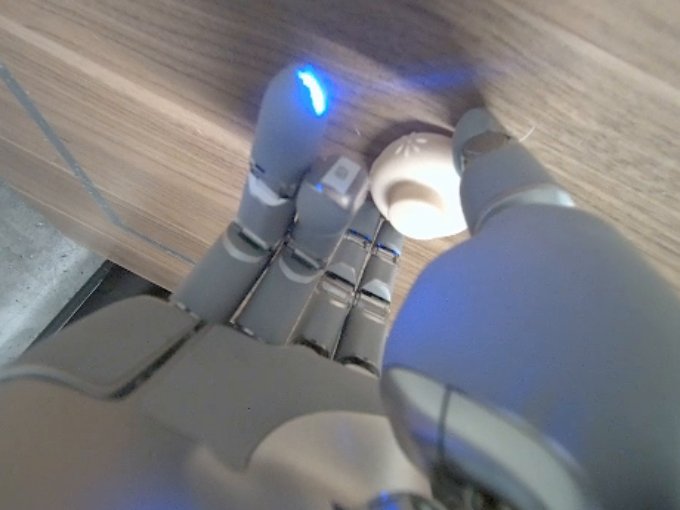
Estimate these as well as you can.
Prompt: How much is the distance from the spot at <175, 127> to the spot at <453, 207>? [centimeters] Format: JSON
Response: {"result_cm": 17.1}

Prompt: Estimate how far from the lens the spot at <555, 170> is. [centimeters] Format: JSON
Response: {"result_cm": 12.8}

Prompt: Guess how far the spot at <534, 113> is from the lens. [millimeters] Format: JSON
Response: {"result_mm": 115}

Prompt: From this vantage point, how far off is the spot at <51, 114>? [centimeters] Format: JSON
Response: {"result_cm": 24.9}

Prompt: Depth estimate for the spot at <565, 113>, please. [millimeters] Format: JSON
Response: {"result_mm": 111}

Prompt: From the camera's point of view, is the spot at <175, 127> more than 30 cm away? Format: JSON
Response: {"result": false}

